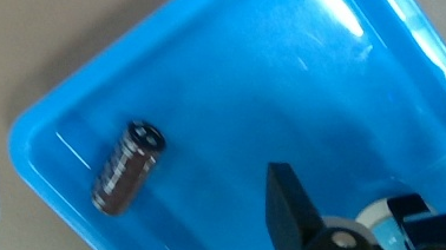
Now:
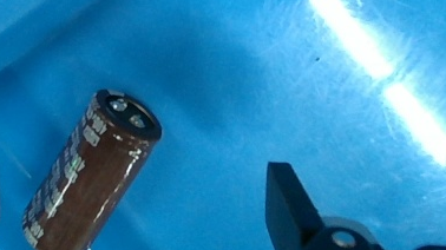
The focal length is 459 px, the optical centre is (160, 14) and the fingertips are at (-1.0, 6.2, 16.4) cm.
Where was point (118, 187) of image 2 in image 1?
[143, 176]
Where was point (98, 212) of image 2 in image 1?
[132, 190]
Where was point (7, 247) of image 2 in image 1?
[83, 209]
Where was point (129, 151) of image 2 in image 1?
[148, 158]
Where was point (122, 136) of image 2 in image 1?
[143, 151]
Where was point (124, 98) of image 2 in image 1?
[143, 126]
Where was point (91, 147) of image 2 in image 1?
[127, 158]
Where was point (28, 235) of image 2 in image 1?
[95, 202]
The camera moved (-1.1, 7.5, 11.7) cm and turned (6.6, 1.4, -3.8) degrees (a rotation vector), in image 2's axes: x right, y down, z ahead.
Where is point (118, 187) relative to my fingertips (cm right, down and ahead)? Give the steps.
Match in image 1: (143, 176)
Lens distortion: small
Without the rotation = (143, 176) rotated by (-6.6, -1.4, 3.8) degrees = (118, 237)
Shift in y = 237 - 187 = 50 px
Pixels from centre = 237 - 14 = 223 px
Depth = (focal length * move down - pixels from centre * move ahead) / shift = (459 * 7.5 - 223 * 11.7) / 50 = (3442.5 - 2609.1) / 50 = 833.4 / 50 = 16.7 cm
Right of the camera = (x - centre x) * depth / focal length = (118 - 160) * 16.7 / 459 = -1.5 cm
Down from the camera = (y - centre y) * depth / focal length = (187 - 14) * 16.7 / 459 = 6.3 cm
Offset = (right, down, depth) - fingertips = (-1.5, 6.3, 16.7) - (-1.0, 6.2, 16.4) = (-0.5, 0.1, 0.3) cm
Between the fingers? yes
